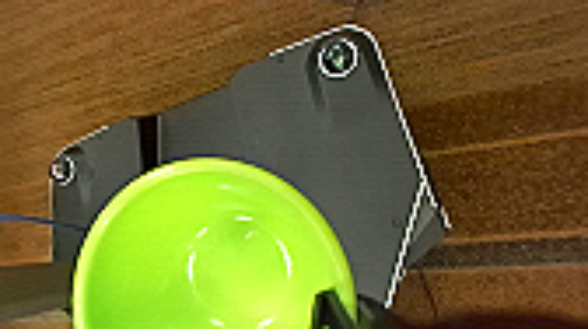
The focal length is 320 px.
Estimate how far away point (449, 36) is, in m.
0.575
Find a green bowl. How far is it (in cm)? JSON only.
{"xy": [211, 253], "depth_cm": 17.1}
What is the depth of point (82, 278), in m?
0.129
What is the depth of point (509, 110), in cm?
57.6
